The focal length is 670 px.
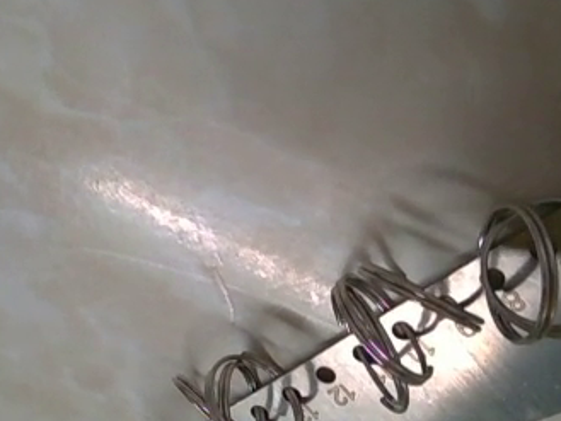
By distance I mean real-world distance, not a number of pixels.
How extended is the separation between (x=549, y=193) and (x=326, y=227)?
0.039 metres

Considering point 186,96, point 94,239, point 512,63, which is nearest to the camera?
point 512,63

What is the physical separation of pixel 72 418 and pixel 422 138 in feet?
0.387

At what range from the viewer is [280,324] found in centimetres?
14.0

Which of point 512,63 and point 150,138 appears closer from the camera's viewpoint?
point 512,63

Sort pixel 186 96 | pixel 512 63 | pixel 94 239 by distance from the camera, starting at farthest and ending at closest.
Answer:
1. pixel 94 239
2. pixel 186 96
3. pixel 512 63

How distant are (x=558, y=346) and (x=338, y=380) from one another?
4.3 cm

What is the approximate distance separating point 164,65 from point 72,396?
92 mm

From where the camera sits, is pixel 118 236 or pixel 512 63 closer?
pixel 512 63

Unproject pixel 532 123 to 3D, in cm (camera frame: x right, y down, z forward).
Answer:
(4.0, -1.4, 10.8)

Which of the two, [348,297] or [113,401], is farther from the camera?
[113,401]

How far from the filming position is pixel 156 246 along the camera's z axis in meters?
0.143

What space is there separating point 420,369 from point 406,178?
0.039m

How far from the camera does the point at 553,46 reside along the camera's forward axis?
4.06 inches

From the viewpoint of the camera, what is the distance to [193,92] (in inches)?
4.98

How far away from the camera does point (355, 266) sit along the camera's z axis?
0.422ft

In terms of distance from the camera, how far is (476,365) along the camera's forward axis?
0.417ft

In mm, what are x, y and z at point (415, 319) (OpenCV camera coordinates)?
(25, 21, 127)

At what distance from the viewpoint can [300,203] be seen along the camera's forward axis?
12.7cm

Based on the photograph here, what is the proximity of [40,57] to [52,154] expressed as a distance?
2.1 centimetres

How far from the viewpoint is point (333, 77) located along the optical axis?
11.6 cm

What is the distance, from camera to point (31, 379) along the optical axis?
17.3cm

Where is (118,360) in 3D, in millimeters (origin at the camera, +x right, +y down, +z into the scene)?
(-39, 36, 159)
